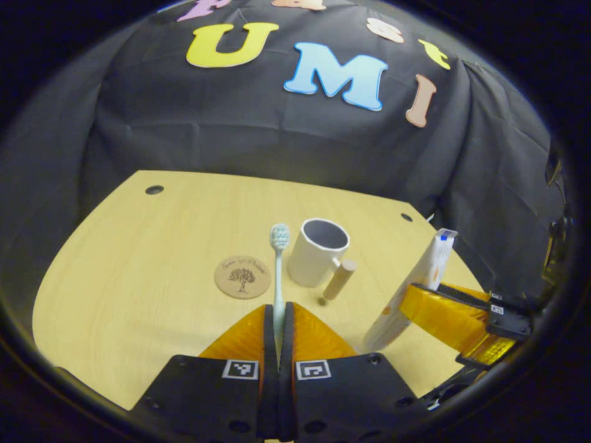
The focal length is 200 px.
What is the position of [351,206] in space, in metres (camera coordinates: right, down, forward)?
(0.215, -0.066, 0.734)

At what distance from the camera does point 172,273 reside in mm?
300

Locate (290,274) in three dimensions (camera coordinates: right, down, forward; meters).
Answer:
(-0.008, 0.115, 0.368)

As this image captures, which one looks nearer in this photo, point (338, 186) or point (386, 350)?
point (386, 350)

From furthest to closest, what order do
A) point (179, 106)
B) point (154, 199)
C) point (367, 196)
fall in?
point (367, 196)
point (179, 106)
point (154, 199)

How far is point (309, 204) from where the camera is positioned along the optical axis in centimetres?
66.2

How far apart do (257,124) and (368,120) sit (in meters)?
0.483

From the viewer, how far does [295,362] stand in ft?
0.214

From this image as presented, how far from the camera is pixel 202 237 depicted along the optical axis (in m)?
0.409

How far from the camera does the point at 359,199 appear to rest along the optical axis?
82.5cm

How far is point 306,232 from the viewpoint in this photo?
0.387 meters

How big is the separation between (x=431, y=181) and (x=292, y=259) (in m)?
1.040

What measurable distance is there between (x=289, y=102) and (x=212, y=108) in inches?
12.27

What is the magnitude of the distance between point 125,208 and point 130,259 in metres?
0.246

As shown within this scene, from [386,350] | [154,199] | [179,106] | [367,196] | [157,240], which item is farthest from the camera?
[367,196]

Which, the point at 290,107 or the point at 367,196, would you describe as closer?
the point at 290,107

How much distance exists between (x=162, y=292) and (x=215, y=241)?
0.587 ft

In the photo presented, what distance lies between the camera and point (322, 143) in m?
0.778

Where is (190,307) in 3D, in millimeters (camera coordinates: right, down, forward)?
(-166, 158, 255)

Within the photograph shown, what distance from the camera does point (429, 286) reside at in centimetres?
14.4

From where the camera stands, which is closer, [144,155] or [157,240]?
[157,240]

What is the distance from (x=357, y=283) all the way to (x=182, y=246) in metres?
0.390

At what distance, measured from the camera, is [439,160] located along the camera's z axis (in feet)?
2.794
